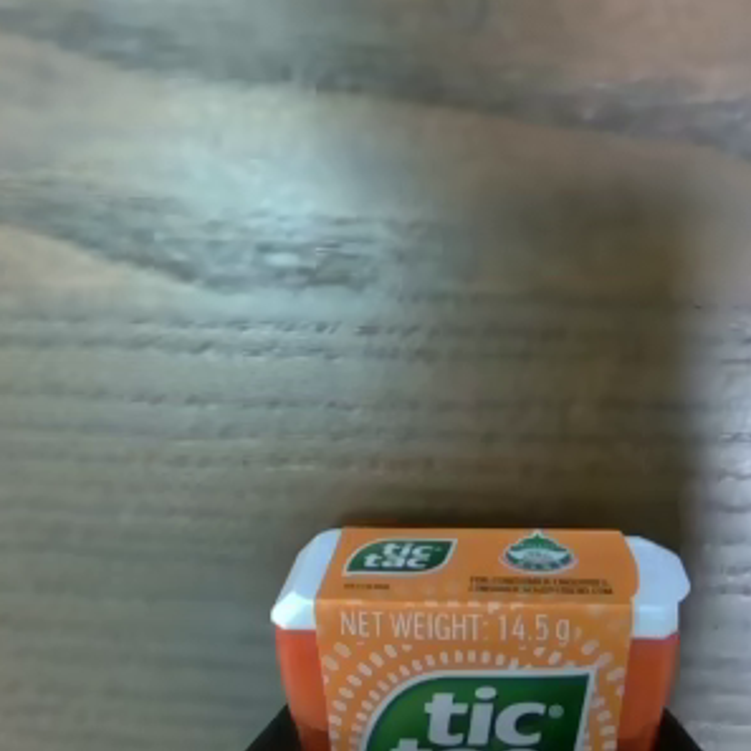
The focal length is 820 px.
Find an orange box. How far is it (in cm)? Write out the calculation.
Location: (474, 641)
Opposite edges: (294, 718), (661, 718)
Apparent size = 661 - 294 = 367 px
Physical size ≈ 3.5 cm
Depth = focal length * physical size / apparent size = 820 * 3.5 / 367 = 7.8 cm
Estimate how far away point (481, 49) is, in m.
0.077
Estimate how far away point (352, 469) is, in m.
0.091
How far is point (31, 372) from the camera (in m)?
0.089
